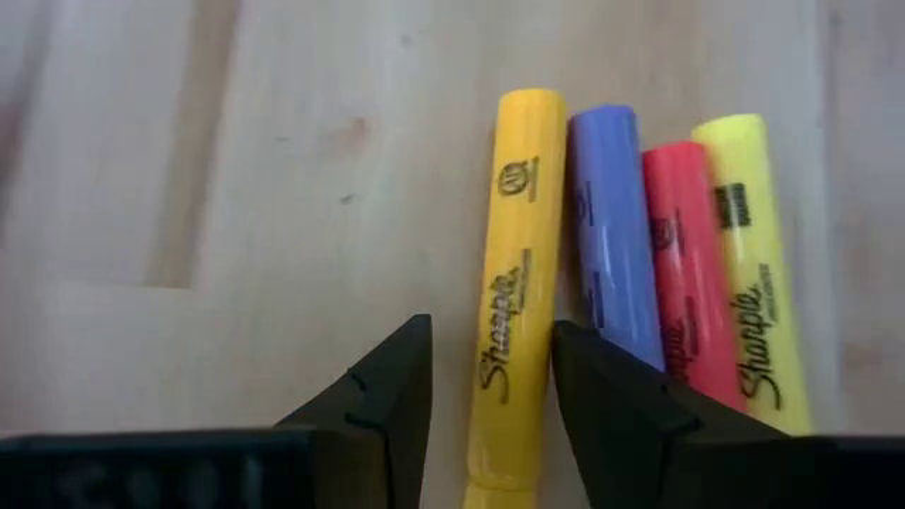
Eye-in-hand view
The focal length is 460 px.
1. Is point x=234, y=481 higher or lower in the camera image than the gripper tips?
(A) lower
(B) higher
(A) lower
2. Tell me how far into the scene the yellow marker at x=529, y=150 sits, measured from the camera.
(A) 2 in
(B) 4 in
(B) 4 in
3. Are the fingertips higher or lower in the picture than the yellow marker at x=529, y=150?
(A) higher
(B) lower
(B) lower
